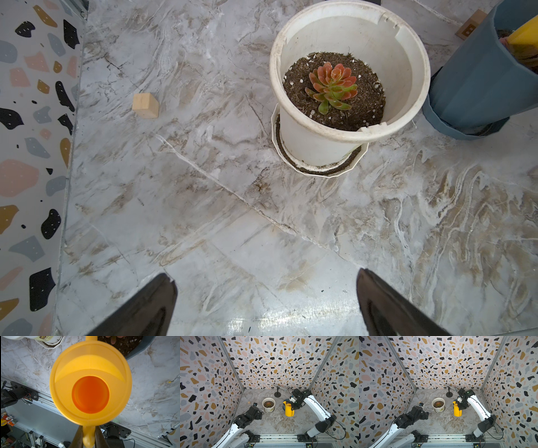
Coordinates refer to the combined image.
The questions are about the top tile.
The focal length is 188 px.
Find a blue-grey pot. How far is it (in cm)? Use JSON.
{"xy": [477, 87], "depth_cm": 25.0}
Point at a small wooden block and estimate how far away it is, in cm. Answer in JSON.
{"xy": [145, 105], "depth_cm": 32.4}
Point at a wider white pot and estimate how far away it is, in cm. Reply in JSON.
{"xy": [274, 87], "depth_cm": 19.7}
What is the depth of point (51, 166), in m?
0.351
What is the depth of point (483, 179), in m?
0.307
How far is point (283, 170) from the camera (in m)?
0.320
